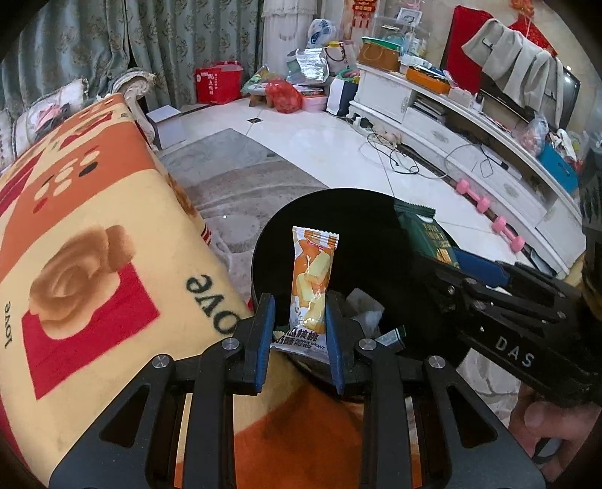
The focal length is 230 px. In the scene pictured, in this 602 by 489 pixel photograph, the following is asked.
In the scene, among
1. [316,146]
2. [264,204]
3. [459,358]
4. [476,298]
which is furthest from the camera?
[316,146]

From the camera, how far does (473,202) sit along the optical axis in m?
1.093

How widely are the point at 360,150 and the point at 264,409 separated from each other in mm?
1379

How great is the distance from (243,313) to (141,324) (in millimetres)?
70

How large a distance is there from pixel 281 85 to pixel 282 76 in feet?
0.970

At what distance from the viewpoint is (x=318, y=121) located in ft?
4.806

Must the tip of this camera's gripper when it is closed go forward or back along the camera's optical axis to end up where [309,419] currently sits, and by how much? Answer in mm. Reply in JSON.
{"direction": "back", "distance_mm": 30}

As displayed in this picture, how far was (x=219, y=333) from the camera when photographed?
0.124m

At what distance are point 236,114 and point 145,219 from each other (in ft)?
5.425

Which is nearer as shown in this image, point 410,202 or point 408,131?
point 410,202

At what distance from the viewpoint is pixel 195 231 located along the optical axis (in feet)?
0.601

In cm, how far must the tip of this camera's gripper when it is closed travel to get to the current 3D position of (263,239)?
7.2

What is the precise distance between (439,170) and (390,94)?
1.905 ft

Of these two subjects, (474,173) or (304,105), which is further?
(304,105)

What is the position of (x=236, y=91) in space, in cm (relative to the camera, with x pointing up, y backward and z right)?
(135.5, -165.3, -53.1)

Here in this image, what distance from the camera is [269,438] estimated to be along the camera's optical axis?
0.091 metres

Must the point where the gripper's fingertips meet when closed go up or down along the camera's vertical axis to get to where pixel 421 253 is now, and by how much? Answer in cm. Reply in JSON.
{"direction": "up", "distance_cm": 3.0}

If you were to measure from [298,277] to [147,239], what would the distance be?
0.130 metres

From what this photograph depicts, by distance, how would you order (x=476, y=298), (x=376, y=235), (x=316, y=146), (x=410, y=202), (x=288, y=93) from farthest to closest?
1. (x=288, y=93)
2. (x=316, y=146)
3. (x=410, y=202)
4. (x=376, y=235)
5. (x=476, y=298)

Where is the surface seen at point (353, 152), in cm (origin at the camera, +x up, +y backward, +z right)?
(53.4, -122.8, 32.3)

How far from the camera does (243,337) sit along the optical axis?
8.2 centimetres

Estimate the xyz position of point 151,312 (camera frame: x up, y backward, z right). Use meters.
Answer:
(-0.043, -0.125, -0.095)

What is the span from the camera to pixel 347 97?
144.6cm

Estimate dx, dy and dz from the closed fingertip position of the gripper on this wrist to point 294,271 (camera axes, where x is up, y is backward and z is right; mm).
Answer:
(21, 3, -1)

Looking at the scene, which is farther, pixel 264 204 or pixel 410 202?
pixel 410 202

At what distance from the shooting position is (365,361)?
70mm

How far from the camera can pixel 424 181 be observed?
3.737ft
